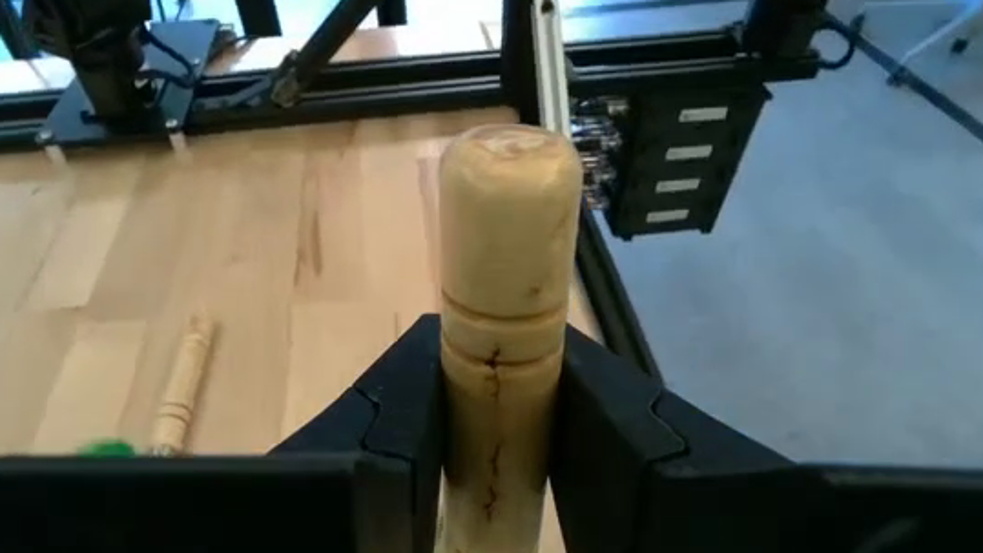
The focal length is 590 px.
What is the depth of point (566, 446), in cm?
8.1
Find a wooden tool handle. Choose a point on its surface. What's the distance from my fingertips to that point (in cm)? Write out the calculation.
Where the fingertips would meet: at (486, 340), depth ≈ 11.0 cm
Wooden tool handle: at (509, 323), depth ≈ 7.3 cm
Forward = object depth − fingertip depth = 7.3 − 11.0 = -3.7 cm
Right of the fingertips ≈ -0.1 cm
Down from the fingertips ≈ -0.8 cm
Distance = √(forward² + right² + down²) = √((-3.7)² + (-0.1)² + (-0.8)²) = 3.8 cm
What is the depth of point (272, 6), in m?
1.05
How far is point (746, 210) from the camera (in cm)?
156.5
